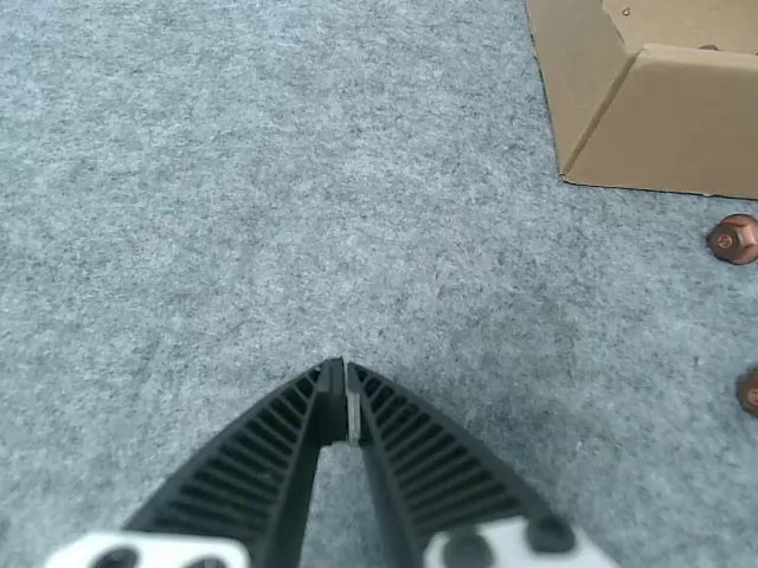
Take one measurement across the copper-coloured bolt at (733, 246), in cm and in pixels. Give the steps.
True size: about 1.9 cm
Edges: (733, 215), (733, 263)
Size in pixels = 263 - 215 = 48 px
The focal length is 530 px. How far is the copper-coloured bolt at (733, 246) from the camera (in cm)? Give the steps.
Depth = focal length * true size / size in pixels = 530 * 1.9 / 48 = 21.0 cm
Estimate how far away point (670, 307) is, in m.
0.21
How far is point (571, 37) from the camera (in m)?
0.23
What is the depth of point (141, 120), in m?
0.23
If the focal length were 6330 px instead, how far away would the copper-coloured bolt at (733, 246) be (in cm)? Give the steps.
Depth = focal length * true size / size in pixels = 6330 * 1.9 / 48 = 250.6 cm
